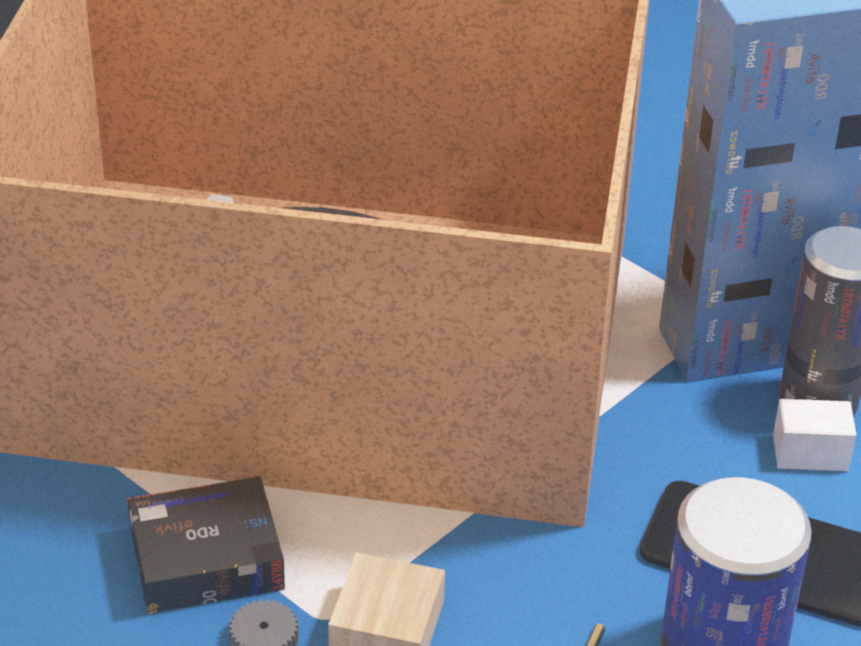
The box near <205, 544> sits one hundred twenty-one centimetres from the camera.
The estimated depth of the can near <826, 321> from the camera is one hundred twenty-eight centimetres.
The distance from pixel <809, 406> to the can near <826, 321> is six centimetres.
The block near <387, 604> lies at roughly one hundred eighteen centimetres from the camera.
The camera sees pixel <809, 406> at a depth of one hundred thirty-one centimetres.
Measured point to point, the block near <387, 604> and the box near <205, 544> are twelve centimetres apart.
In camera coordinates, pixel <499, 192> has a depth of one hundred forty-eight centimetres.
